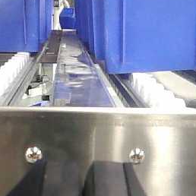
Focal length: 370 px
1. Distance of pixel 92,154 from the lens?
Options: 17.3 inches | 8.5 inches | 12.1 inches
8.5 inches
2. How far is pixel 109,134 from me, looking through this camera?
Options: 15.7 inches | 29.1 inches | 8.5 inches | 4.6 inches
8.5 inches
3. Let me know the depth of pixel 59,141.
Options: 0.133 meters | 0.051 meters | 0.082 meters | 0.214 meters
0.214 meters
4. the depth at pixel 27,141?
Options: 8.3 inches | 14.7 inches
8.3 inches
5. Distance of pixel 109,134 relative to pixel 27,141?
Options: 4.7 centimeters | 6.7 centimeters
4.7 centimeters
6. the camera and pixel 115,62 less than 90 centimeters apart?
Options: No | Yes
Yes
